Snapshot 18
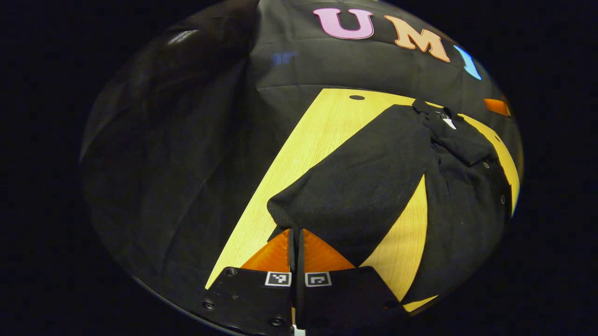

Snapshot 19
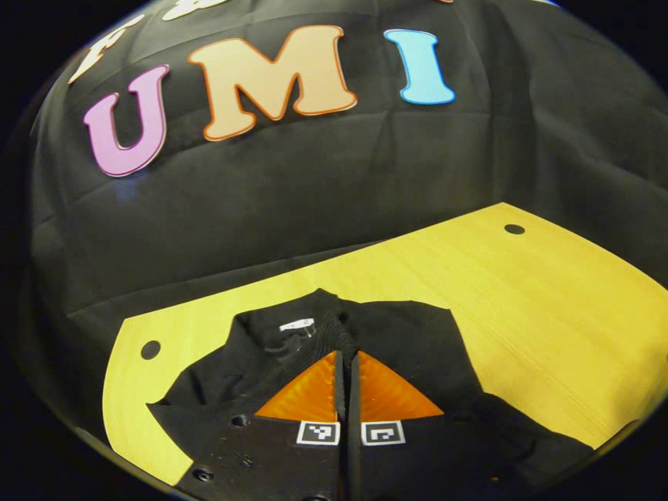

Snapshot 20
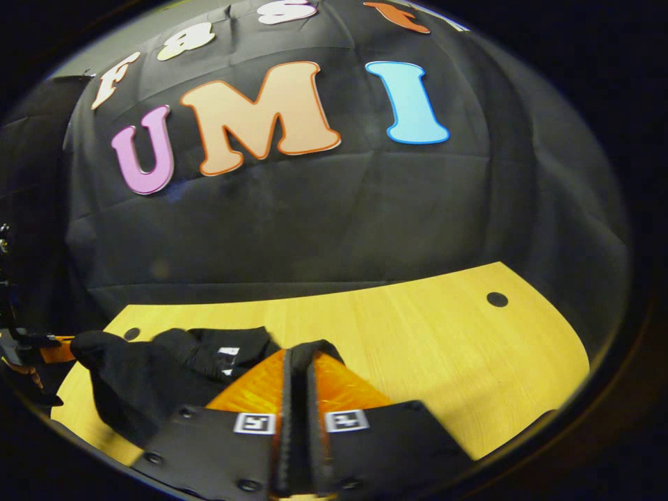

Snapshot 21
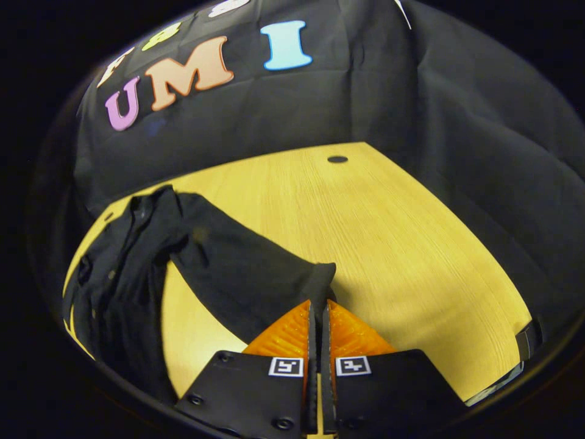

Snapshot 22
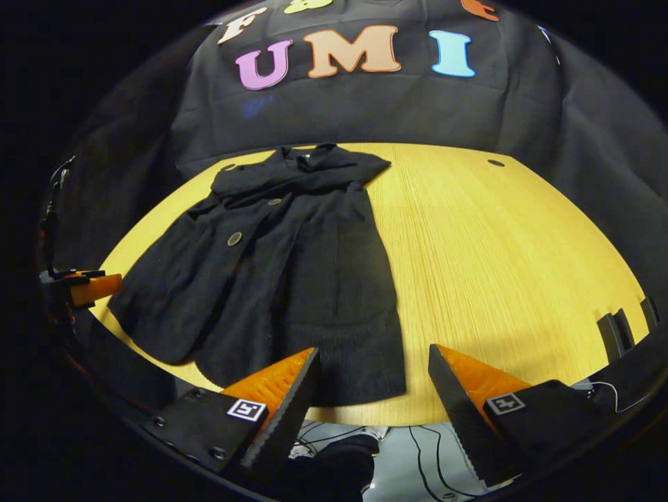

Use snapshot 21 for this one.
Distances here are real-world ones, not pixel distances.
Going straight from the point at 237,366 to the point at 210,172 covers 63.9 cm.
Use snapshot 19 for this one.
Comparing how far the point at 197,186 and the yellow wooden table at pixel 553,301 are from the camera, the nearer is the yellow wooden table at pixel 553,301.
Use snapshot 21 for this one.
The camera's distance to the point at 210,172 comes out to 59.7 cm.
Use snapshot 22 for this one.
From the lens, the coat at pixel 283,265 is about 24.4 cm away.
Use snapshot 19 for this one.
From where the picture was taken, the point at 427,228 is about 53.1 cm away.
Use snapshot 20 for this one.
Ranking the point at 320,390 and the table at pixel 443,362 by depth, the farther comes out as the table at pixel 443,362.
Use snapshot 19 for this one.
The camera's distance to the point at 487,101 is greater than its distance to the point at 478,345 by 16.8 cm.
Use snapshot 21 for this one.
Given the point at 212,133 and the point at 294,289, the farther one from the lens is the point at 212,133.
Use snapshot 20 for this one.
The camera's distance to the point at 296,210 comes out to 54.6 cm.
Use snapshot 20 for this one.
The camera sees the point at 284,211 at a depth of 54.6 cm.
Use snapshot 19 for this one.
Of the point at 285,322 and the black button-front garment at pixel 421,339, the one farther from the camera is the point at 285,322.
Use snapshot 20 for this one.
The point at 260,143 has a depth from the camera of 47.0 cm.
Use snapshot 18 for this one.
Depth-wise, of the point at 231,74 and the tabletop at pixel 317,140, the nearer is the tabletop at pixel 317,140.
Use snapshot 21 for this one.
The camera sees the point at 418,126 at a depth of 60.5 cm.
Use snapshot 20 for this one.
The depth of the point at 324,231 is 56.8 cm.
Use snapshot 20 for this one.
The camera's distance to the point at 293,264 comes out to 60.7 cm.
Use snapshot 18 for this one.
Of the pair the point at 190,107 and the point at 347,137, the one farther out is the point at 190,107.
